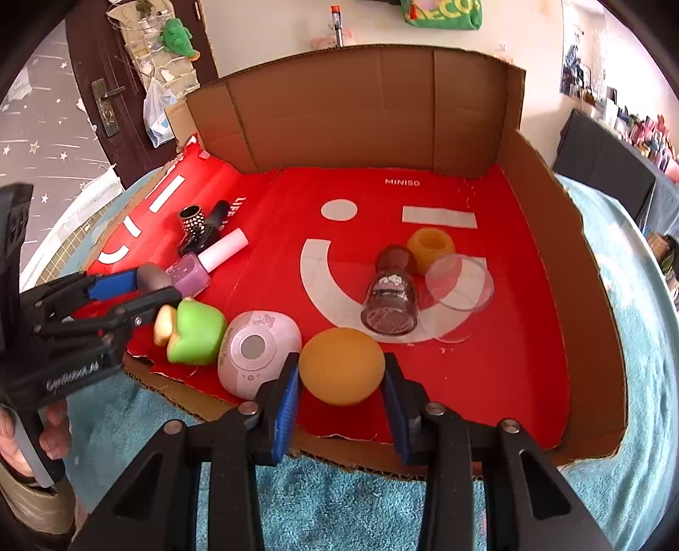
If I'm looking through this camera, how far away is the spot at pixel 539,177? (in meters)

The depth is 0.122 m.

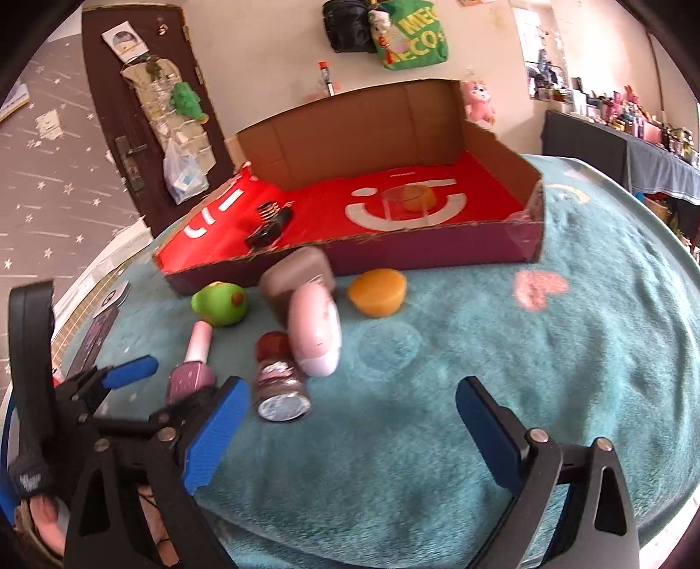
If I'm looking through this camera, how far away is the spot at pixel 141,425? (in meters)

The depth is 0.095 m.

